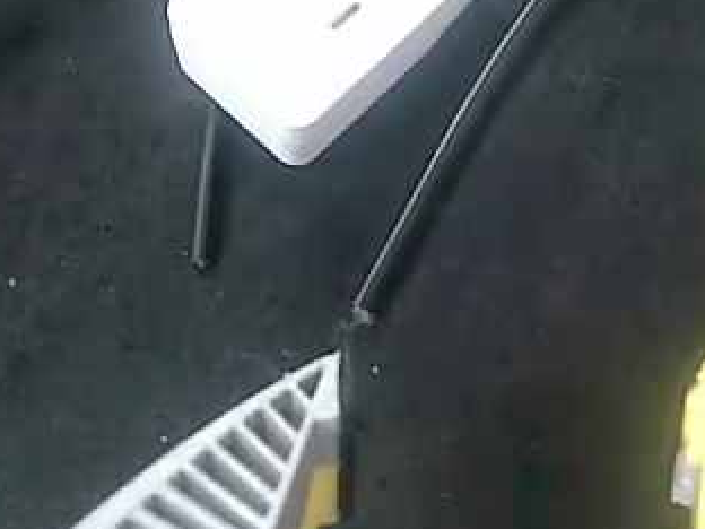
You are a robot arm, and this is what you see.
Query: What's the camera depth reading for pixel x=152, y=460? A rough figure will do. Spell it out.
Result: seventeen centimetres
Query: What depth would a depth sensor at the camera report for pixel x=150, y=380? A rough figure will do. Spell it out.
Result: seventeen centimetres
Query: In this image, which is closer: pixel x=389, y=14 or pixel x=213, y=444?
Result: pixel x=213, y=444
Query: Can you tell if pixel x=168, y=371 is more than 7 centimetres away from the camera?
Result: yes
